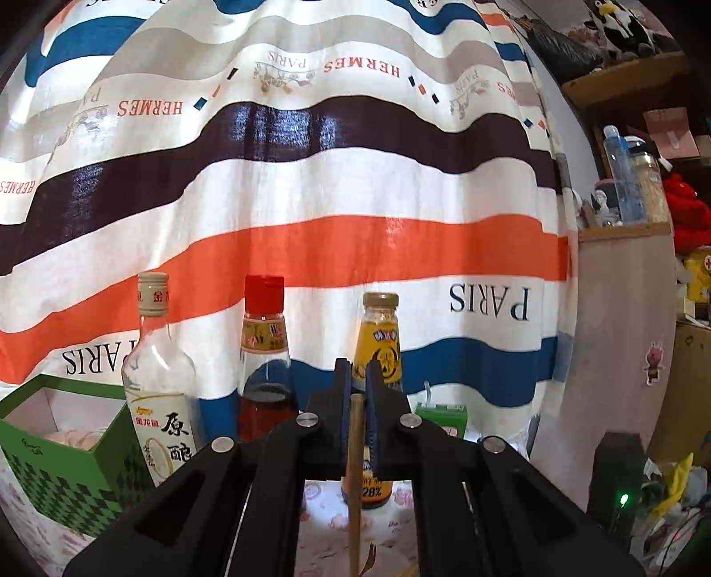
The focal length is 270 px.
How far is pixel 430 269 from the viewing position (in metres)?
0.295

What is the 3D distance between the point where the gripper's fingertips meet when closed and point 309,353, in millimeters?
133

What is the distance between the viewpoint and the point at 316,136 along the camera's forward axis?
23.1 cm

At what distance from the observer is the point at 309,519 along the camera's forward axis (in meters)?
0.219

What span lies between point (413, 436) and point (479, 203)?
0.946 feet

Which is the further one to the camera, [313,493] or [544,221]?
[544,221]

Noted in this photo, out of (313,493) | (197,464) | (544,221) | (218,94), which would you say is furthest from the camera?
(544,221)

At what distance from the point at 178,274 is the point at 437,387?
322mm

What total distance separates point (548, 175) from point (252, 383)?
44.2cm

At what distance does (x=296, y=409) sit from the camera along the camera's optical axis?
0.233 meters

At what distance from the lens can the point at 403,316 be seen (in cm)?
28.5

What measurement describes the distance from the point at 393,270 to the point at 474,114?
0.748 feet

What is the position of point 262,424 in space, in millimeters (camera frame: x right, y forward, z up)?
(-79, 210, -111)

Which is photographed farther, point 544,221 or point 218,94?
point 544,221

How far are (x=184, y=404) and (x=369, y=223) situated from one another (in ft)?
0.742

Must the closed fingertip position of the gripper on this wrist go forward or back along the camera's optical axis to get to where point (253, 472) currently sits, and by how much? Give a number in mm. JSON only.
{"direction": "back", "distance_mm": 71}

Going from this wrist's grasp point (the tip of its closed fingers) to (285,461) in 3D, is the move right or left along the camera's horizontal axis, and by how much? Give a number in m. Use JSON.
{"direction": "left", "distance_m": 0.017}

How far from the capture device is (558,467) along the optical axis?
266mm

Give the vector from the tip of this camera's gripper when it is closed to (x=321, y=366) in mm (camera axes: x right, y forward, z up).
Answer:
(-31, 122, -32)

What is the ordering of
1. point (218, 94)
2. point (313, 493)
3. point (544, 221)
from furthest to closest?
point (544, 221), point (313, 493), point (218, 94)

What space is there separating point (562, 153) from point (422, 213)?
0.910 ft

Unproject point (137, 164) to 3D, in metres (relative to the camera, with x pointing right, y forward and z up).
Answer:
(-0.213, 0.182, 0.131)

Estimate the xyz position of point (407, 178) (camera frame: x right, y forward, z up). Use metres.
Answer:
(0.054, 0.256, 0.120)

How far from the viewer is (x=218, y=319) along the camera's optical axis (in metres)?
0.213

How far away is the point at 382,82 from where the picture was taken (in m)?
0.222

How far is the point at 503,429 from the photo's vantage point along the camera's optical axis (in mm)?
245
